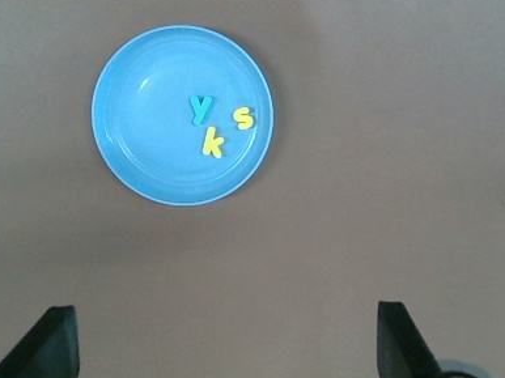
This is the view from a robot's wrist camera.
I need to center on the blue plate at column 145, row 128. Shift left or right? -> left
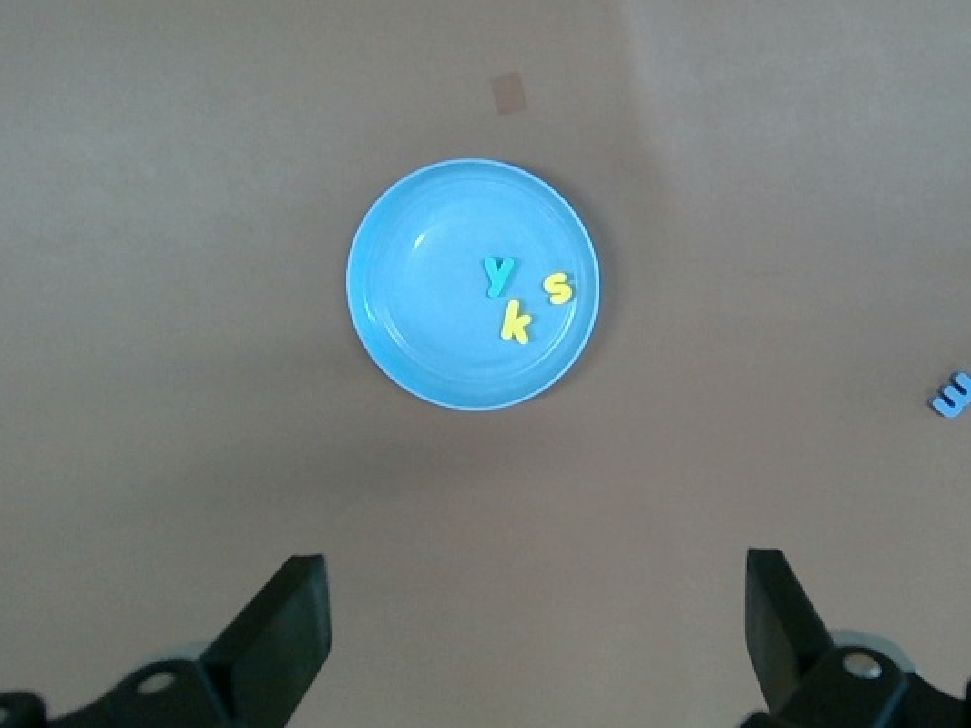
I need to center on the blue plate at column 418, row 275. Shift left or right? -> left
